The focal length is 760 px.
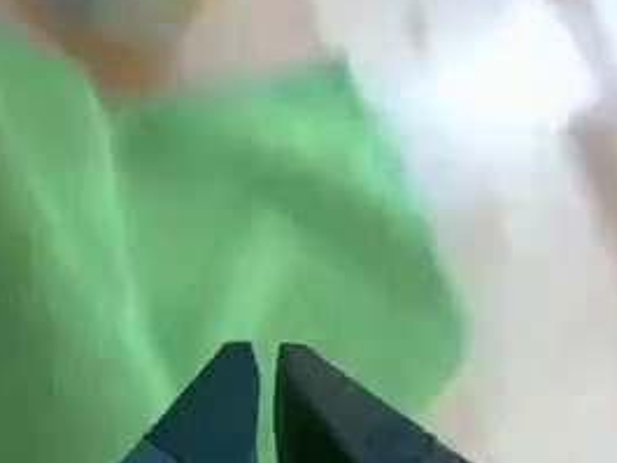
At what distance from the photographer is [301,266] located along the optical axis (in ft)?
0.86

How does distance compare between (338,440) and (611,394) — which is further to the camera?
(611,394)

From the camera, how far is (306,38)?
0.28 metres

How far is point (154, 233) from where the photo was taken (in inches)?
9.48

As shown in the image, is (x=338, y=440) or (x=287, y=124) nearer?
(x=338, y=440)

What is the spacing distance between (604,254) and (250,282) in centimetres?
16.2

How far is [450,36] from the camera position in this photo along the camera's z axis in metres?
0.32

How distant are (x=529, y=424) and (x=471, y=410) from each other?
0.090 ft

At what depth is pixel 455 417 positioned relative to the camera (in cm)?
28.0

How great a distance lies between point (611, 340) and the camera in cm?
32.4

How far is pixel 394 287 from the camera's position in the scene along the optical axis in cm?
27.9

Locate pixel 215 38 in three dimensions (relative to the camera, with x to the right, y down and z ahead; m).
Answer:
(-0.033, -0.068, 0.266)

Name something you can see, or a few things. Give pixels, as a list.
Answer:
- cloth (52, 303)

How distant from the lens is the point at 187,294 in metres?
0.24

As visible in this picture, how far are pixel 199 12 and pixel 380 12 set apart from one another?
0.249 feet

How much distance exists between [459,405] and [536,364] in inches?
1.64

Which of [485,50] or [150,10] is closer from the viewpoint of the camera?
[150,10]

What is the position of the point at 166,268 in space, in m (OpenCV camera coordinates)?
(-0.046, 0.012, 0.239)
